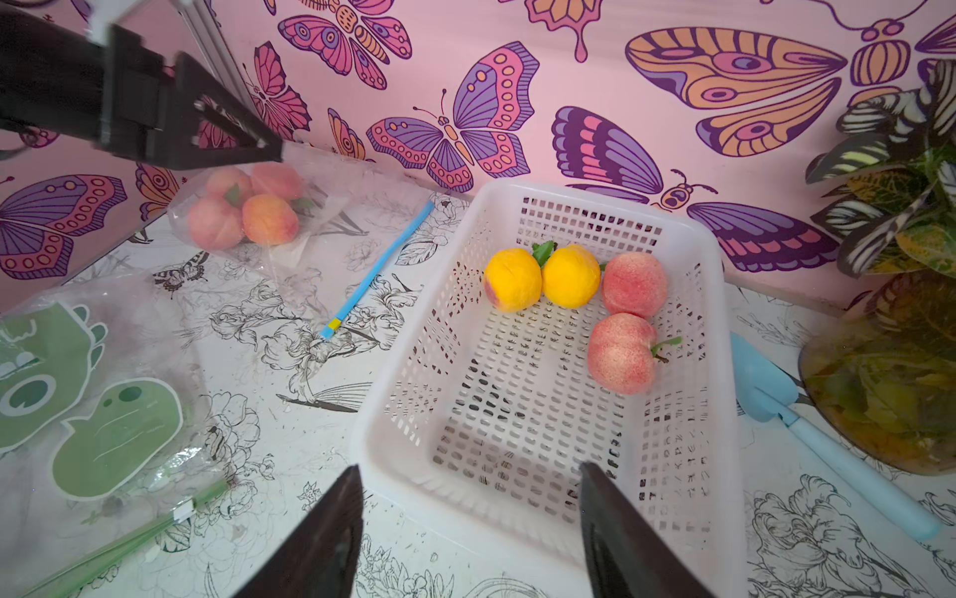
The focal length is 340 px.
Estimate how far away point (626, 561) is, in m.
0.07
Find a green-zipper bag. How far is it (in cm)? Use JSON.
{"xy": [118, 435], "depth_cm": 33.9}
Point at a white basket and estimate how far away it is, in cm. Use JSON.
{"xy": [414, 404], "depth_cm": 31.3}
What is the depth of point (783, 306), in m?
0.43
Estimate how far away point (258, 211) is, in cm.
46.7
